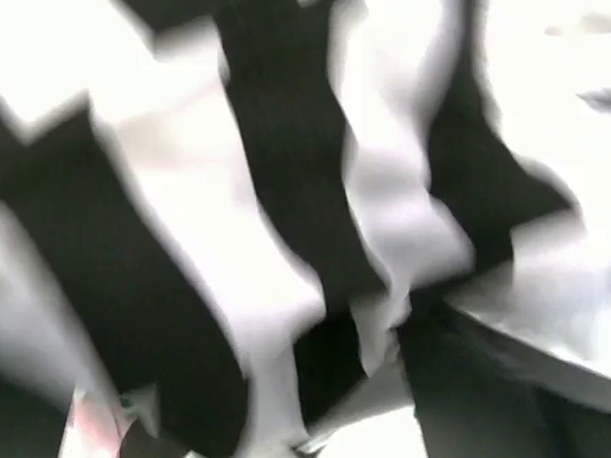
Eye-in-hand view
[request] Current distance from fingertips to the striped cloth located at 217,63? Use a full sentence.
[reply] From the fingertips, the distance to the striped cloth located at 217,63 comes to 7.8 centimetres.
